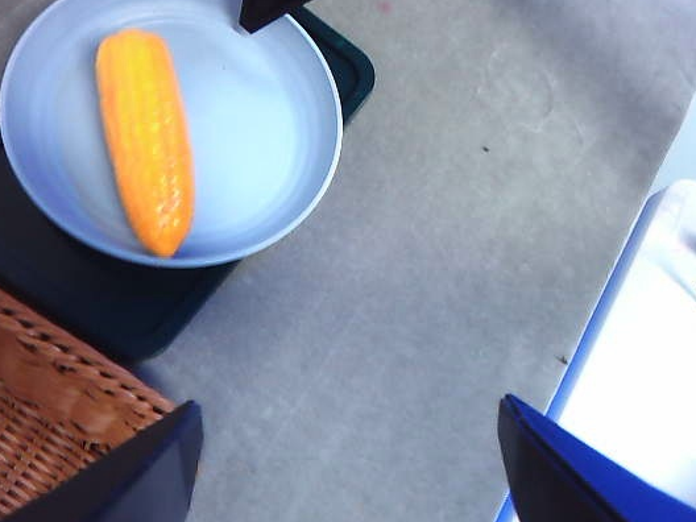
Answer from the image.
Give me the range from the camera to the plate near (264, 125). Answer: The depth is 16 in.
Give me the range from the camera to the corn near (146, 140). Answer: The depth is 14 in.
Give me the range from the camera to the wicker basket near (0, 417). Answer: The depth is 13 in.
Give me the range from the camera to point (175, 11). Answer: The depth is 17 in.
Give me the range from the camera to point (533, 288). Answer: The depth is 17 in.
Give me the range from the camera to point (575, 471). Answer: The depth is 3 in.
